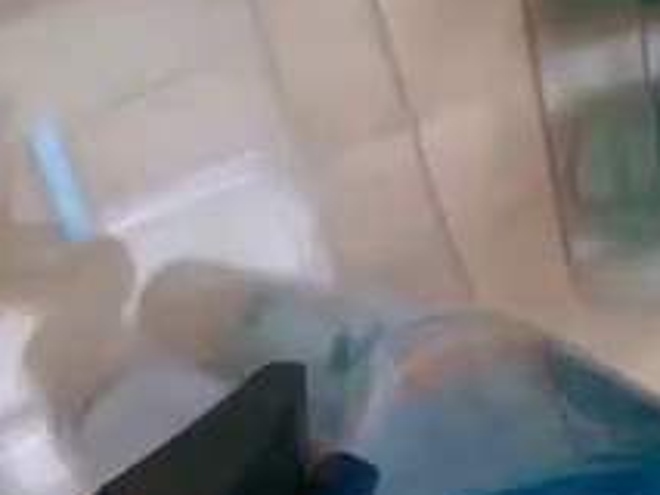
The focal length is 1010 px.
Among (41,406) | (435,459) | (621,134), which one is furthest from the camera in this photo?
(621,134)

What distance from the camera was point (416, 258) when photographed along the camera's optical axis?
0.422 metres

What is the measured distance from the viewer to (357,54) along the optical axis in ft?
1.341

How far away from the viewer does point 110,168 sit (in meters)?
0.376

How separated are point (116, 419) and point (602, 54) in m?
0.262

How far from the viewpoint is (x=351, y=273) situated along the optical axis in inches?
16.20

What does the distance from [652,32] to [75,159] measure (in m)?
0.265

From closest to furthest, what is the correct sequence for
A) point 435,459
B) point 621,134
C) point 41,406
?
point 435,459 → point 41,406 → point 621,134

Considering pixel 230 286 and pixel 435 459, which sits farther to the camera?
pixel 230 286

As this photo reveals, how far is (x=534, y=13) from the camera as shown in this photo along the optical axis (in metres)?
0.438

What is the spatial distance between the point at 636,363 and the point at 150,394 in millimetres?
224

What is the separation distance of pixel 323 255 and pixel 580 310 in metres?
0.127

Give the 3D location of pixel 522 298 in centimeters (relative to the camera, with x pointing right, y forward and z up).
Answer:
(8.5, 44.0, -2.2)

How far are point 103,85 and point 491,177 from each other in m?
0.164

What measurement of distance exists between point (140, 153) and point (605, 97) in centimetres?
21.0

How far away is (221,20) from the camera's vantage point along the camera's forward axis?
38.8 centimetres

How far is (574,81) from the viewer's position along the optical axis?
44.6 cm

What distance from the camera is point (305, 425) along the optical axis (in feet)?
0.313

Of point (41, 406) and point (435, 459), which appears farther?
point (41, 406)

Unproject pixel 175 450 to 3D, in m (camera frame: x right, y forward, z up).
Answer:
(-0.013, 0.086, -0.017)

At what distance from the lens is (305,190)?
403 mm

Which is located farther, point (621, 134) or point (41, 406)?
point (621, 134)

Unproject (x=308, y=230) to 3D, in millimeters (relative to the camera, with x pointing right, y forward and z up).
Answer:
(-7, 404, 7)
